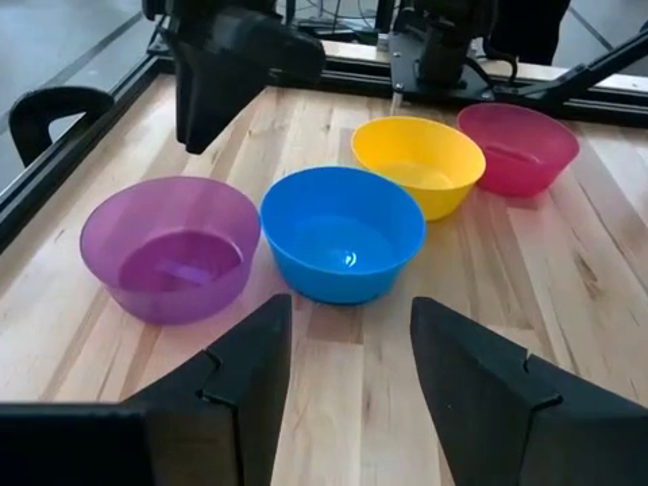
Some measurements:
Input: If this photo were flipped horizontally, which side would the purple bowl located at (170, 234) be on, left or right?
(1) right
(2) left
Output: (1)
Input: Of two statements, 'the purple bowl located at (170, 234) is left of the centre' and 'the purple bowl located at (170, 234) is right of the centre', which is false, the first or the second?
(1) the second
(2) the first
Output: (1)
